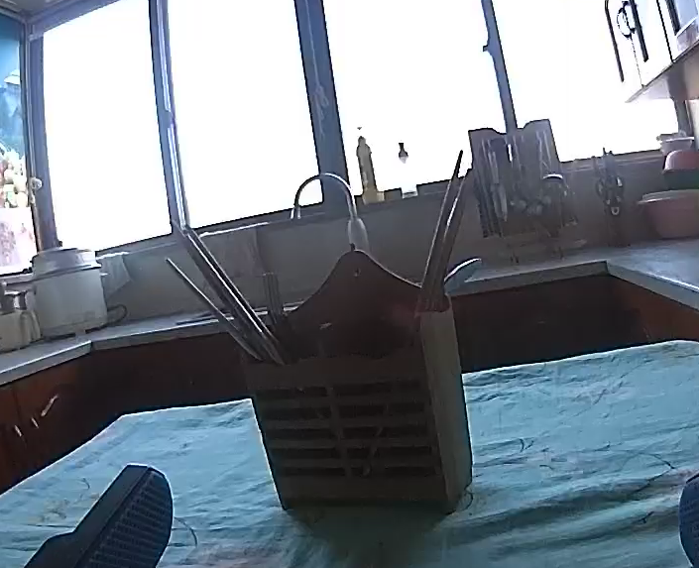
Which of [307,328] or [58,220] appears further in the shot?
[58,220]

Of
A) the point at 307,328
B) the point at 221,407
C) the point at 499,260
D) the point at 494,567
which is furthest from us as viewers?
the point at 499,260

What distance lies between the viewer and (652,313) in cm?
99.5

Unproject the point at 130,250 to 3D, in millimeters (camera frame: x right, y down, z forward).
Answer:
(-848, -130, 2253)

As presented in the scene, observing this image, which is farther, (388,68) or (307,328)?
(388,68)

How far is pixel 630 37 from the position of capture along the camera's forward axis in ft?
5.216

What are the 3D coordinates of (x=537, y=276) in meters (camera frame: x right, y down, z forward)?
(0.440, -0.019, 1.387)

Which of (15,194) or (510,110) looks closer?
(510,110)

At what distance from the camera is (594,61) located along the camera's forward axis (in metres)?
1.971

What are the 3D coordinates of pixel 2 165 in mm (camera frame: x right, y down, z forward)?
(-1476, -496, 2247)

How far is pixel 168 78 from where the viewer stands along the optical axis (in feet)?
7.686

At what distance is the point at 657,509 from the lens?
0.314 metres

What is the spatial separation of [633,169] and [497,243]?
1.614ft

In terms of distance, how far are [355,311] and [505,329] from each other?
1020mm

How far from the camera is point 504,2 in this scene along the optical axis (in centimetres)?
205.6

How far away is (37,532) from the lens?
1.464 ft

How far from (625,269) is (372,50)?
140.8 centimetres

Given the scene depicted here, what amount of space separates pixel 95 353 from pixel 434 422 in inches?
59.27

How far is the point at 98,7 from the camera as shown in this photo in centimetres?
236.4

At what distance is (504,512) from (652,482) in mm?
102

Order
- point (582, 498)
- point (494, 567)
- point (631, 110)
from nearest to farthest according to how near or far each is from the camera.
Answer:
1. point (494, 567)
2. point (582, 498)
3. point (631, 110)

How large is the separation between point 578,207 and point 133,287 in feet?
5.258

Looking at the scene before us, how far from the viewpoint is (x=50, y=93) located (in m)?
2.467
